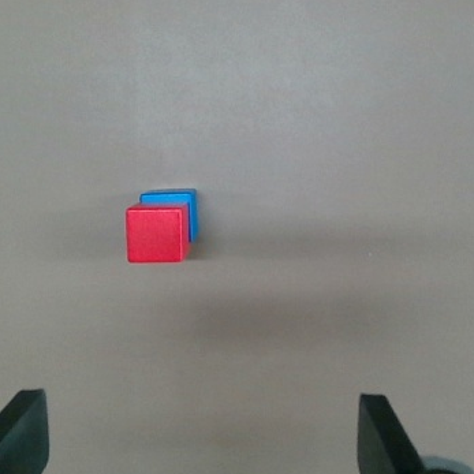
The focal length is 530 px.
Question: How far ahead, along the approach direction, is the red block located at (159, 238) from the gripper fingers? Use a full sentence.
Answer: Depth-wise, along the approach, the red block located at (159, 238) lies in front of the fingers by 0.299m.

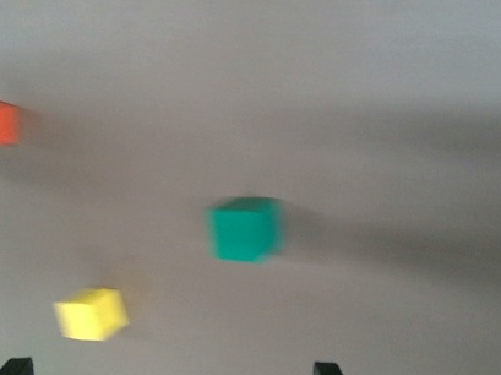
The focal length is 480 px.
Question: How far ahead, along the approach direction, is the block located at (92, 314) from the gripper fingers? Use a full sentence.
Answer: Depth-wise, along the approach, the block located at (92, 314) lies in front of the fingers by 0.401m.

